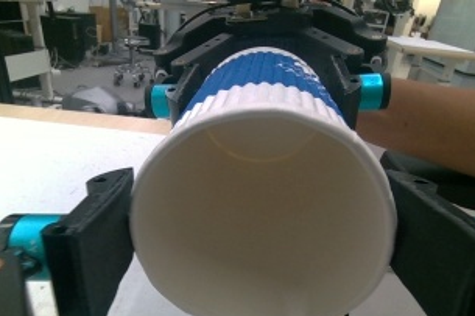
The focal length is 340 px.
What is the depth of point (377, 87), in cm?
13.5
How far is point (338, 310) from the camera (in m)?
0.088
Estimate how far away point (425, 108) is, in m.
0.284
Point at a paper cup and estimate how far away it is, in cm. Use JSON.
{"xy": [263, 214], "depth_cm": 9.3}
